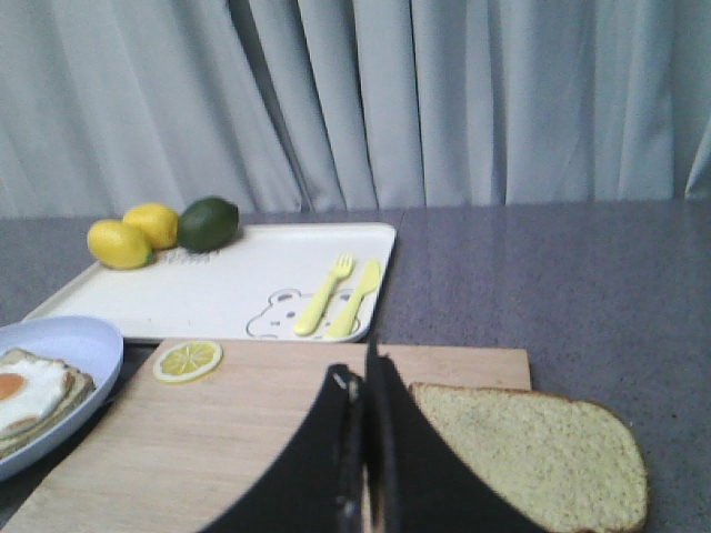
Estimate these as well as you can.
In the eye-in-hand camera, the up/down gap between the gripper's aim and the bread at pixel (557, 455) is 16.1 cm down.
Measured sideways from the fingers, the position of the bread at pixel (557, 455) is 12.0 cm right.
